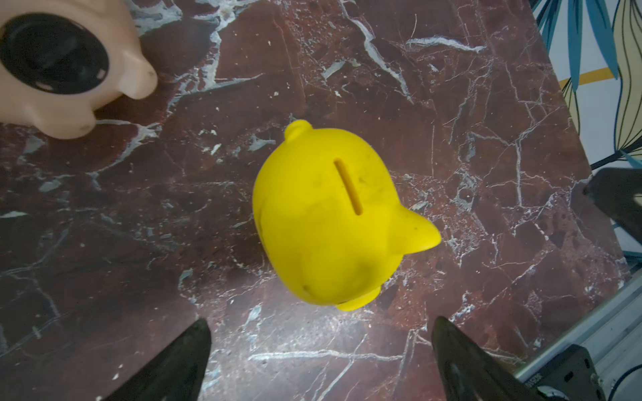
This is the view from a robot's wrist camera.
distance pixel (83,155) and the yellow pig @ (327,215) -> 20.2cm.
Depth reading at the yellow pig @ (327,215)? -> 11.8cm.
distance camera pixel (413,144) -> 25.9cm.
